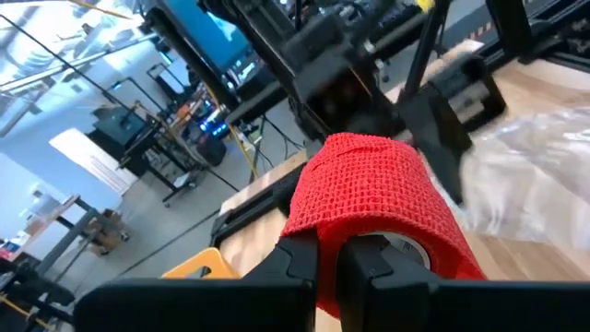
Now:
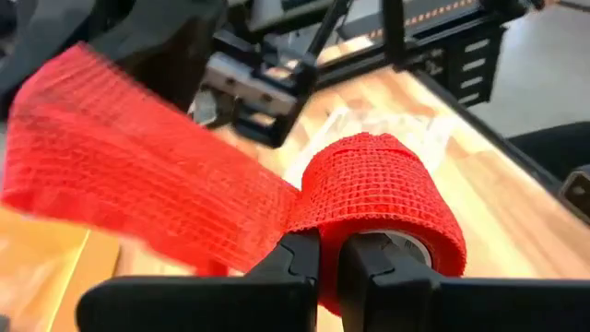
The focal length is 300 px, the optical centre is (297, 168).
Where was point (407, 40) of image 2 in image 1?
[531, 23]
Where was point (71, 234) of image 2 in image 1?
hidden
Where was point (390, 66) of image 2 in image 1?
[515, 61]
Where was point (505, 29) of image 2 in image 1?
out of view
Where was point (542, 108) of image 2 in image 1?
out of view
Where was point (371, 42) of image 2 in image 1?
[481, 42]
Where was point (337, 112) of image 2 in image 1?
hidden
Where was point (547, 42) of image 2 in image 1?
out of view
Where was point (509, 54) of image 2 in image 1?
out of view
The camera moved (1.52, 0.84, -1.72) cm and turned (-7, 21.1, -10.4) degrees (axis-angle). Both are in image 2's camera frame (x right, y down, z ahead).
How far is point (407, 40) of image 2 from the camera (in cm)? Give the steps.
Same point in image 1: (531, 23)
Lens distortion: small
With the camera's turn undone = (531, 23) rotated by (7, -21.1, 10.4) degrees = (416, 39)
Shift in x = 416 - 407 = 9 px, too small to triangulate
Estimated depth: about 61.1 cm
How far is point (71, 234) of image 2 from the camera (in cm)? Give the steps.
Same point in image 1: hidden, so can't triangulate
Estimated depth: about 44.7 cm
